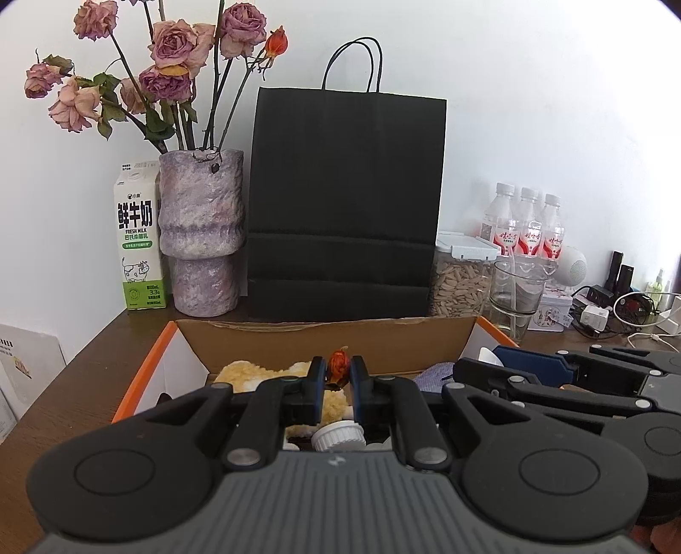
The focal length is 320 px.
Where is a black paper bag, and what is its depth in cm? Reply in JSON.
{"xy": [345, 205], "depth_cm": 39.9}
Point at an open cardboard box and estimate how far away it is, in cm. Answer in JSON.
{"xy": [324, 337], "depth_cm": 30.7}
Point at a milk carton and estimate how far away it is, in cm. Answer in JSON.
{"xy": [138, 237], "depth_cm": 40.7}
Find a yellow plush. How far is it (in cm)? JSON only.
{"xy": [251, 373], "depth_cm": 21.2}
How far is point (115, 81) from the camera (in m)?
0.291
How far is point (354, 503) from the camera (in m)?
0.045
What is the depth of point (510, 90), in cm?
43.8
